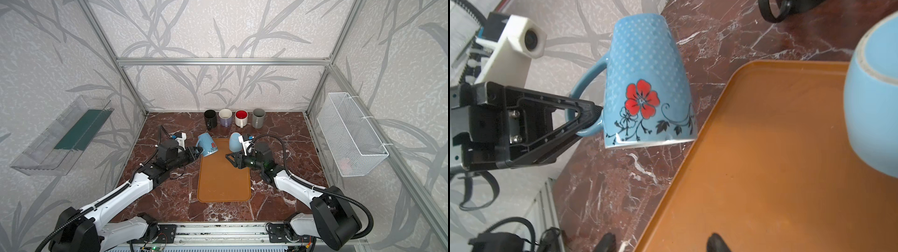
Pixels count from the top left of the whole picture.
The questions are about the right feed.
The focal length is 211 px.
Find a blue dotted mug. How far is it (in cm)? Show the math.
Pixel: (646, 79)
Edge pixels: (619, 20), (639, 146)
Apparent size = √((639 - 619)² + (146 - 20)²) = 128 px
True size ≈ 10.6 cm
Depth = focal length · true size / apparent size = 211 · 10.6 / 128 = 17.5 cm
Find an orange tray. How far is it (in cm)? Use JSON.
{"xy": [788, 192], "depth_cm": 21.8}
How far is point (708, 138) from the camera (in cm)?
32.1
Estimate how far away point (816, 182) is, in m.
0.206
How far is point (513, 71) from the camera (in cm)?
21.7
